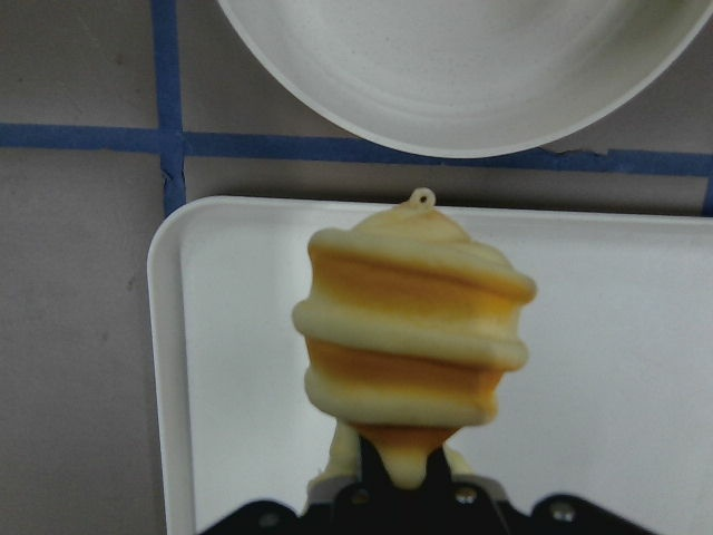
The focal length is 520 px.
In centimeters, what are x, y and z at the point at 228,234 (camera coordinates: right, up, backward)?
(-5.8, 1.5, -23.0)

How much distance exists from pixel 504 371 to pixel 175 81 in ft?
0.57

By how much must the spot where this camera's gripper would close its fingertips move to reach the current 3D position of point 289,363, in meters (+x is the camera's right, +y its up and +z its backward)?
(-0.045, 0.012, -0.088)

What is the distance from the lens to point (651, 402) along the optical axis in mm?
254

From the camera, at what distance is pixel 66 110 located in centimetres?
21.6

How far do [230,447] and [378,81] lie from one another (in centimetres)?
18.8

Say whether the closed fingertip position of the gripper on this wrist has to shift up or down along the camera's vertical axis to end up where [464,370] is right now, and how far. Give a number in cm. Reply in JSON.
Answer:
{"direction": "up", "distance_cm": 3.2}

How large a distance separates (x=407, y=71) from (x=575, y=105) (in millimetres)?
66

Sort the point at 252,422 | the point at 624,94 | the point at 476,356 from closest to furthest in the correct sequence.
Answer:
the point at 476,356 < the point at 624,94 < the point at 252,422

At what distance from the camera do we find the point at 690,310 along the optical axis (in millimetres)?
240

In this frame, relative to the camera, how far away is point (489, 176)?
22.4 cm

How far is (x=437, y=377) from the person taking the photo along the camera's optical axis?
0.13 metres

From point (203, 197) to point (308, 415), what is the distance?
115 millimetres

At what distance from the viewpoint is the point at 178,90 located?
0.21 meters

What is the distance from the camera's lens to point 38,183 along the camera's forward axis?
22.5 cm

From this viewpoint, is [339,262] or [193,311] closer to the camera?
[339,262]

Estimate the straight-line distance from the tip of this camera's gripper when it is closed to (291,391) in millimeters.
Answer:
102

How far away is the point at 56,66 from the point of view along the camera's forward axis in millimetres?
211

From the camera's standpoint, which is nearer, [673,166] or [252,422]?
[673,166]

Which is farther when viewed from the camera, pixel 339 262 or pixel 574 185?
pixel 574 185

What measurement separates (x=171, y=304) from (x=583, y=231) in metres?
0.19

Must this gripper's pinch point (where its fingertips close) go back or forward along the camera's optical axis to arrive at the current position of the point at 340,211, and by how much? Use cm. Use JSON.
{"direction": "forward", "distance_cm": 6.5}

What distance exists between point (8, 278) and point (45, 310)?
0.070ft

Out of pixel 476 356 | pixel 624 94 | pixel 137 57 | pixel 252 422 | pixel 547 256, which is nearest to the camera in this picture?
pixel 476 356

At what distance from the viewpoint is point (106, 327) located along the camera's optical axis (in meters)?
0.24

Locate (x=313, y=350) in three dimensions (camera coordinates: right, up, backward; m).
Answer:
(-0.012, -0.021, -0.132)

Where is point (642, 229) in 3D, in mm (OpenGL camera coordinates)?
(125, 17, -228)
